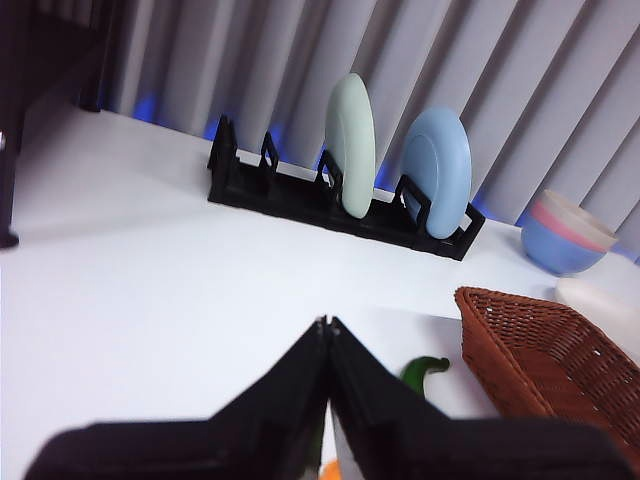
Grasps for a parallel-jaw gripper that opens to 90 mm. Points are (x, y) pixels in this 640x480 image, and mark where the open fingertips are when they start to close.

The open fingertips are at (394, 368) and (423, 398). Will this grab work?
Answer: Yes

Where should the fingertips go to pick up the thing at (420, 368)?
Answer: [[403, 362], [431, 393]]

